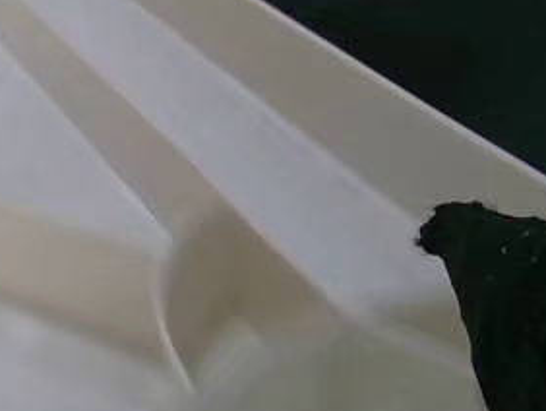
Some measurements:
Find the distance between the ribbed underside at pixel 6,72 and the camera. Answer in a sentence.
The ribbed underside at pixel 6,72 lies at roughly 0.230 m from the camera.
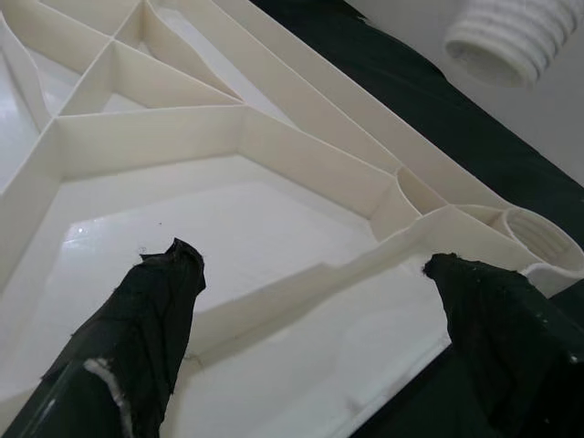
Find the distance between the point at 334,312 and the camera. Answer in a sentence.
The point at 334,312 lies at roughly 0.184 m from the camera.
